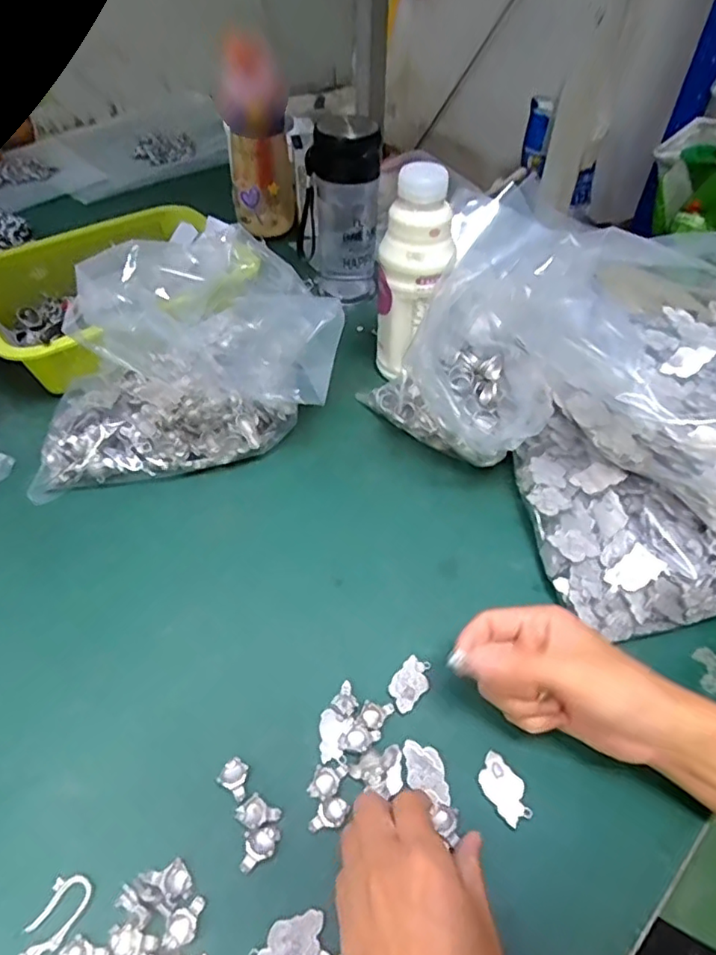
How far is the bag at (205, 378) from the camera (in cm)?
50.7
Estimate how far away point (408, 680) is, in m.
0.383
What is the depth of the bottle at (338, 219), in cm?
64.9
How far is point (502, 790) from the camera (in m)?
0.341
